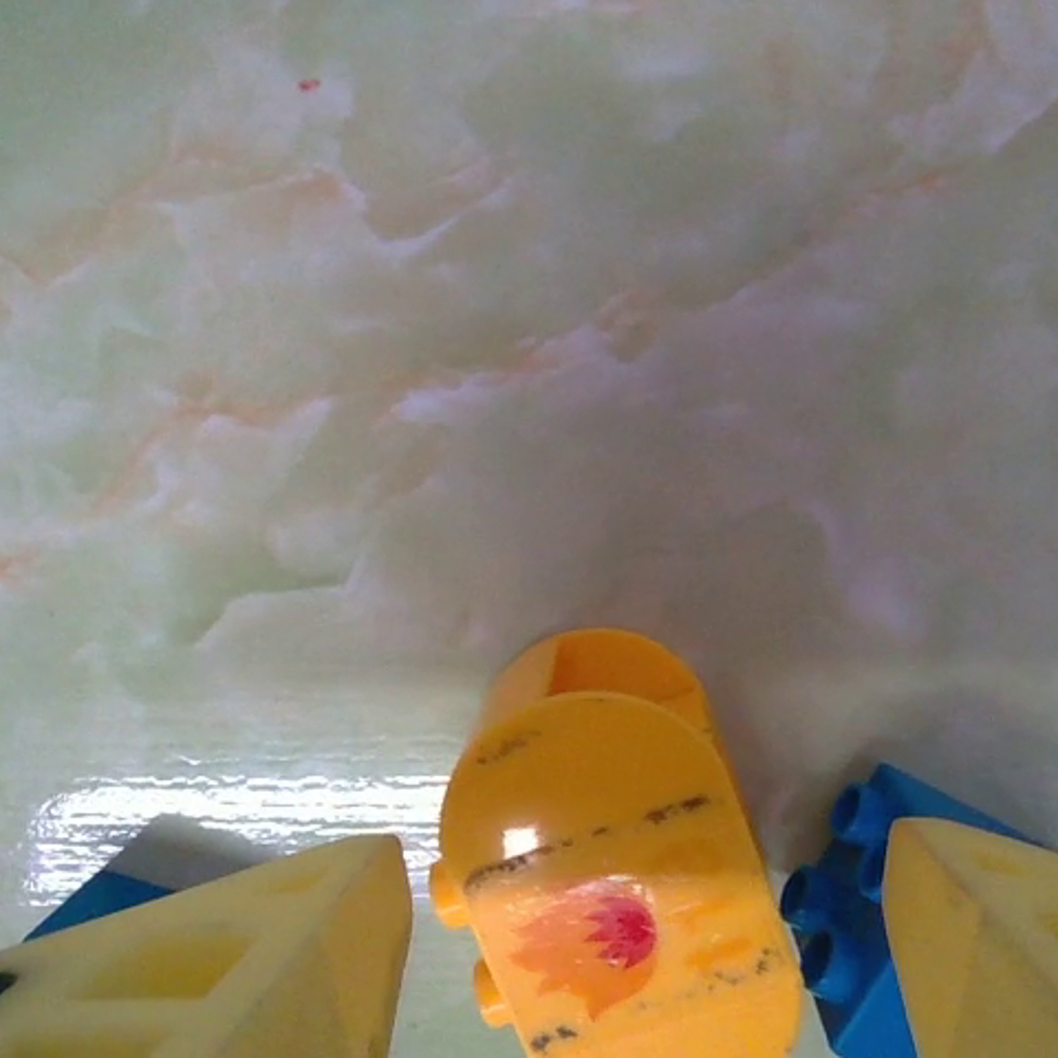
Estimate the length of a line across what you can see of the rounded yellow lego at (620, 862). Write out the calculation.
Physical size ~ 4.4 cm
Endpoints: (445, 922), (748, 819)
Size in the image = sqrt((748 - 445)**2 + (922 - 819)**2) = 320 px
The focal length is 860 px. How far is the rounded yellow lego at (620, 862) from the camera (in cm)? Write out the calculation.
Distance = focal length * physical size / size in the image = 860 * 4.4 / 320 = 11.8 cm
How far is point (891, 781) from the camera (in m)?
0.134
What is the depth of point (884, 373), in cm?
13.2
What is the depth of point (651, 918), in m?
0.109
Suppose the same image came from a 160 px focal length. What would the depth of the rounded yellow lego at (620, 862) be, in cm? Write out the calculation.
Distance = focal length * physical size / size in the image = 160 * 4.4 / 320 = 2.2 cm
